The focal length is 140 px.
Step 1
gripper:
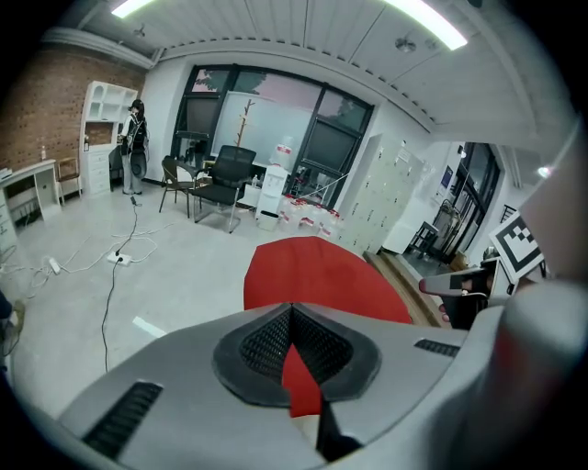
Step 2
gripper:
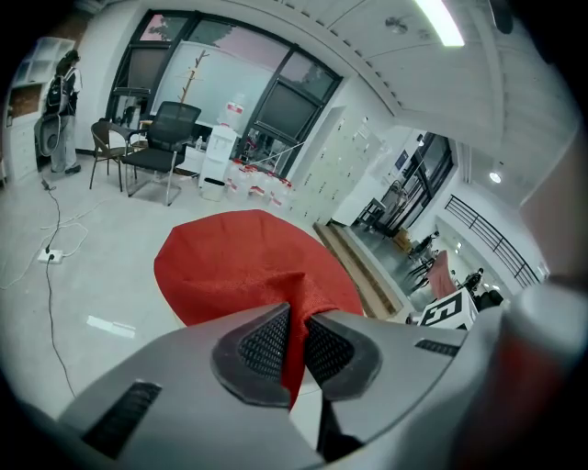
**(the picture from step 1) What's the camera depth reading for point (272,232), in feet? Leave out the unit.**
6.1

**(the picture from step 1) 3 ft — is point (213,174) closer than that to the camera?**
No

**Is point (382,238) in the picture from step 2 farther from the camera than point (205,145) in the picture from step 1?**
Yes

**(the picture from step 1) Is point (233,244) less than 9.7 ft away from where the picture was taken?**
Yes

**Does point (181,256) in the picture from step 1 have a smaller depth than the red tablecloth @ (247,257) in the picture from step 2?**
No

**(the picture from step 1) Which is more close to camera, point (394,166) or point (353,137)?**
point (394,166)

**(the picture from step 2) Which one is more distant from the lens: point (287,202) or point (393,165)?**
point (393,165)

